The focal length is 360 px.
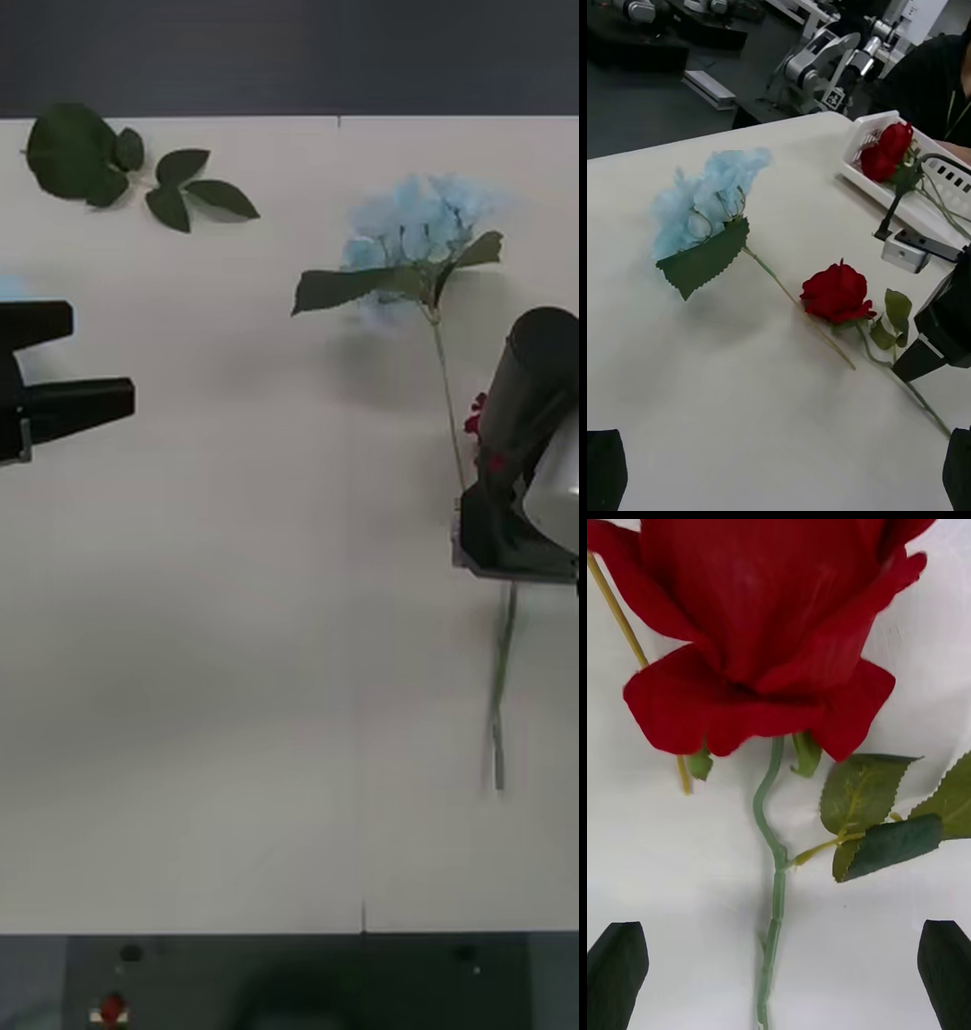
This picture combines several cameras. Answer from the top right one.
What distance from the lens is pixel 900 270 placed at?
23.92 inches

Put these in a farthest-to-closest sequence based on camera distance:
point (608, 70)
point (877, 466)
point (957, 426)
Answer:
point (608, 70) → point (957, 426) → point (877, 466)

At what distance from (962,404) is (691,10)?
3.864m

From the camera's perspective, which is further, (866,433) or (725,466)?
(866,433)

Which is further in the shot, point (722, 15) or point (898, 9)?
point (722, 15)

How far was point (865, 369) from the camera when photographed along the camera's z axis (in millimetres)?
422

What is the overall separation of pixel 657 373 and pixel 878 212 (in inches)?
21.44

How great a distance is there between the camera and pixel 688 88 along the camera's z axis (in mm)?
2572

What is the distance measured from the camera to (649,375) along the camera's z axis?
31.9cm

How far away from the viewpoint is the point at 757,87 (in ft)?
10.241

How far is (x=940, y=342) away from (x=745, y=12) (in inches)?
207.96

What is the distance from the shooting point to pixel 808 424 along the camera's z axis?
0.345 m

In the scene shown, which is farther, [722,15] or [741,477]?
[722,15]

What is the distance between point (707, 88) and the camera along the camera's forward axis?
2505 mm

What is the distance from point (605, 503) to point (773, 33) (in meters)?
5.649

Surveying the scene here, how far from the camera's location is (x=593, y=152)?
170.4cm

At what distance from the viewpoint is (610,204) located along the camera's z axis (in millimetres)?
449

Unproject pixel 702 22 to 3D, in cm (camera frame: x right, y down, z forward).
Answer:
(-67.4, -206.0, 320.9)

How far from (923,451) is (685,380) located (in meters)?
0.260

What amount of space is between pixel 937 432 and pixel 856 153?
583mm

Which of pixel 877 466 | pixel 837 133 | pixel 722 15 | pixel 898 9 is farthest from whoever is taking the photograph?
pixel 722 15

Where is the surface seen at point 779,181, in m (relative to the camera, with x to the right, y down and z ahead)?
(0.000, -0.135, 0.656)

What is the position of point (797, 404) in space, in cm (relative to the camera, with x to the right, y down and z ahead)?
(1.9, 14.8, 35.6)
